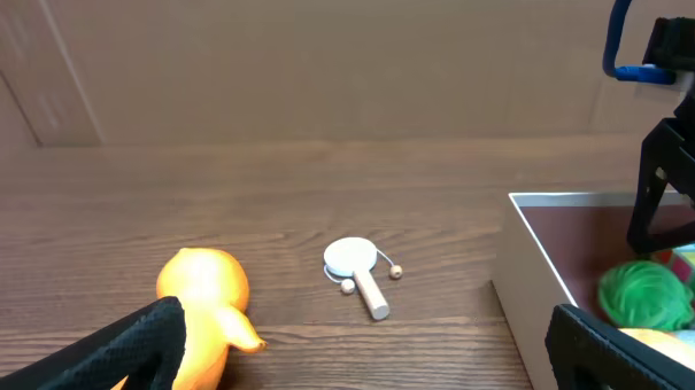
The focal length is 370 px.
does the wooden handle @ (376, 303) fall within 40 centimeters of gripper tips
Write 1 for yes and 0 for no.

1

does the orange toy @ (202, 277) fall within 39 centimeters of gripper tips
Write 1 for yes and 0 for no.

1

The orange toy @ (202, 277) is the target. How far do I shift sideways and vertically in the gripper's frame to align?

left 11.8 centimeters and down 10.2 centimeters

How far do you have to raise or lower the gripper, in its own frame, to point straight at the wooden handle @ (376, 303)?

down 14.2 centimeters

